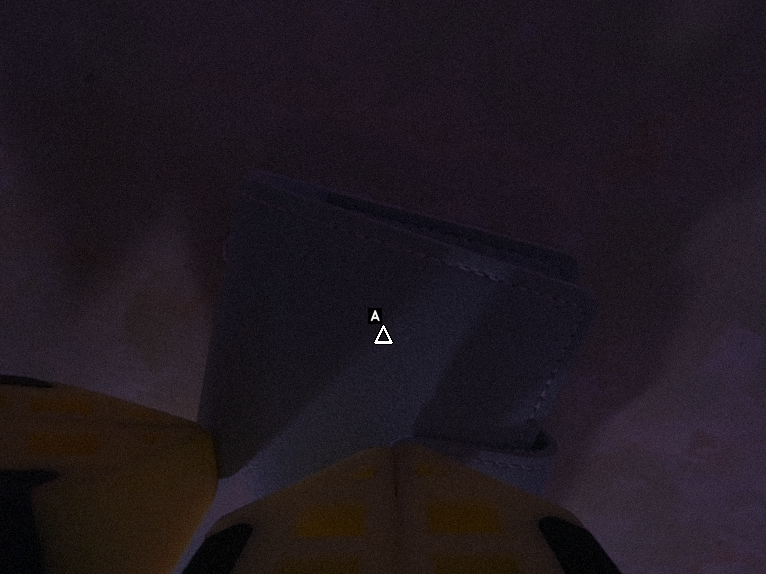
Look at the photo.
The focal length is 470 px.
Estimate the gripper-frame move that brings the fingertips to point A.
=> Left: 0.2 centimeters, then up: 2.6 centimeters, then forward: 1.0 centimeters
